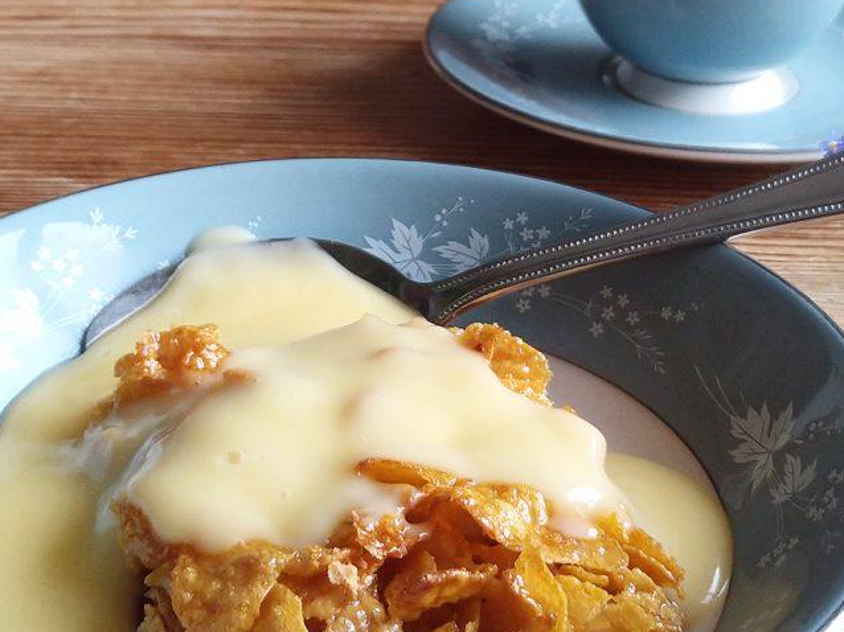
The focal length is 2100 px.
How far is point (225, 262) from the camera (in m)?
0.423
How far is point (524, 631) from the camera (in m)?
0.344
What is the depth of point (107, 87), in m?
0.509
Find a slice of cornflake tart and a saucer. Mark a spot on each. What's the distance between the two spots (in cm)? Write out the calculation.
Slice of cornflake tart: at (369, 545), depth ≈ 34.3 cm
Saucer: at (588, 99), depth ≈ 50.6 cm
Difference across the image ≈ 9.6 cm
Depth difference = 50.6 - 34.3 = 16.3 cm
Straight-line distance = sqrt(difference across the image^2 + depth difference^2) = sqrt(9.6^2 + 16.3^2) = 18.9 cm
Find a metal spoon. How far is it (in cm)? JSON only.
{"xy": [713, 220], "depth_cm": 41.6}
